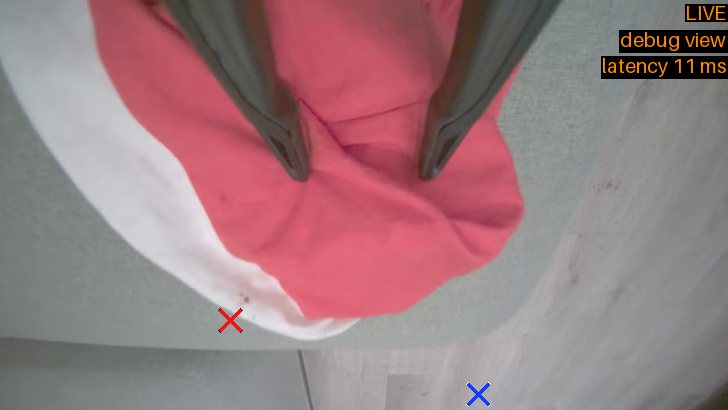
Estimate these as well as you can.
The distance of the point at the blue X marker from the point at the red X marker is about 119.5 cm.
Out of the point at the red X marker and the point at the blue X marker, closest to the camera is the point at the red X marker.
